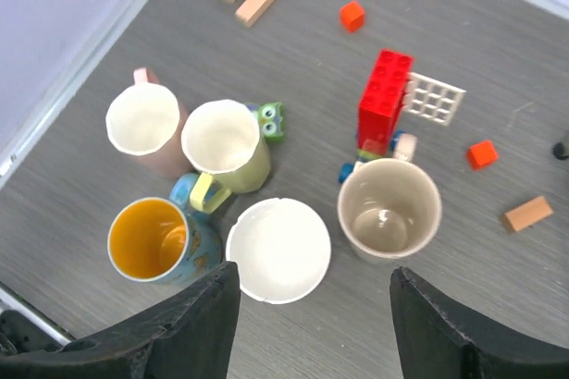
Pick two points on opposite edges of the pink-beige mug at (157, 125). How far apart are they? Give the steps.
Physical size ≈ 7.9 cm
Opposite edges: (129, 154), (180, 103)
Size in pixels = √((180 − 129)² + (154 − 103)²) = 72 px
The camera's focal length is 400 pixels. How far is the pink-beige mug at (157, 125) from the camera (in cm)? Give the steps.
Depth = focal length × physical size / size in pixels = 400 × 7.9 / 72 = 43.9 cm
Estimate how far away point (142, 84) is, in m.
0.437
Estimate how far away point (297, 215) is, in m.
0.443
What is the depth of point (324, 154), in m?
0.525
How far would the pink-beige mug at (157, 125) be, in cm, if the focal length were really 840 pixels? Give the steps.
Depth = focal length × physical size / size in pixels = 840 × 7.9 / 72 = 92.2 cm
